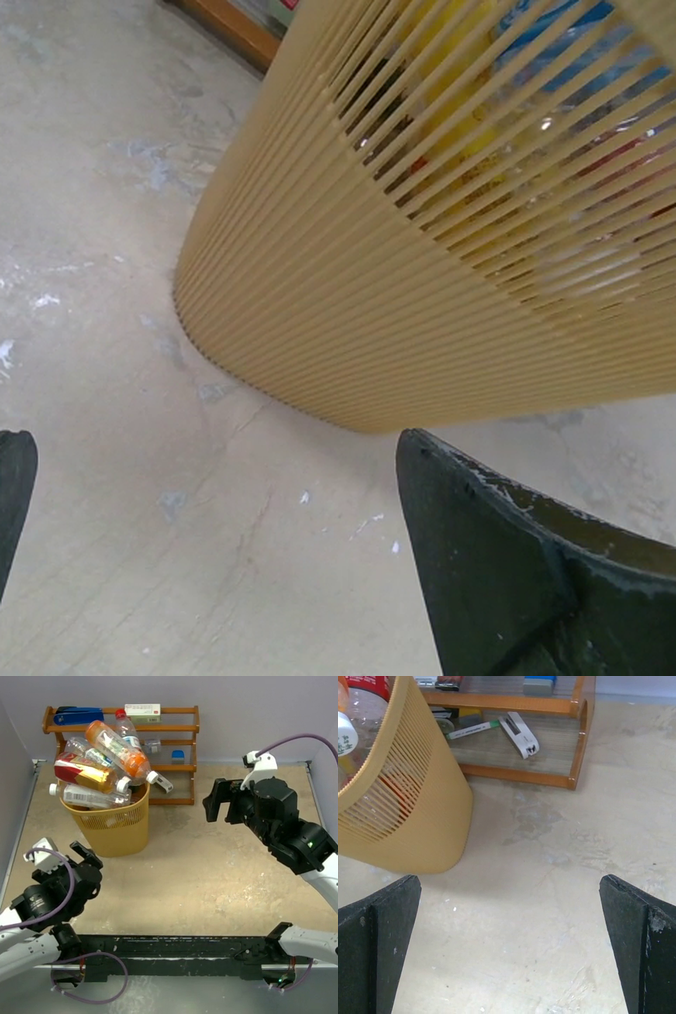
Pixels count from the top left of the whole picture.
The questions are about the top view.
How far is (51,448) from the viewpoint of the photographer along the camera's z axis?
0.980 ft

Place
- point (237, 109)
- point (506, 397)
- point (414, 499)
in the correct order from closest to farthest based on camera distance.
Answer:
1. point (414, 499)
2. point (506, 397)
3. point (237, 109)

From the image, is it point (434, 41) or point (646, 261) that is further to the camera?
point (646, 261)

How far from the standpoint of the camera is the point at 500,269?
0.205 meters

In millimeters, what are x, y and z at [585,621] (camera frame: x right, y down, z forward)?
(28, 32, 73)

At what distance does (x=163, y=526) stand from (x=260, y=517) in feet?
0.191

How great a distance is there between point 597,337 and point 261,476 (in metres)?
0.209

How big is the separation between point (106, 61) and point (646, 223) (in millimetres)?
354

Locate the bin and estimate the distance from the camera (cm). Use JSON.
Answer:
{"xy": [484, 212], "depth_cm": 18.7}

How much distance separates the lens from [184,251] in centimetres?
35.8

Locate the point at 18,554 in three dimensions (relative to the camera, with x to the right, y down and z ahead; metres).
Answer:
(-0.157, 0.107, 0.276)

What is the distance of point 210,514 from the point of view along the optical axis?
0.335 meters

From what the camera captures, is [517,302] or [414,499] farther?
[517,302]

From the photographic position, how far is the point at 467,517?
0.351 feet

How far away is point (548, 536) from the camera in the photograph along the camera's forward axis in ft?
0.286

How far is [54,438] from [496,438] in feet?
1.033

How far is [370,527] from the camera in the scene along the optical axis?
1.279 ft

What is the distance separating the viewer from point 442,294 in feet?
0.735
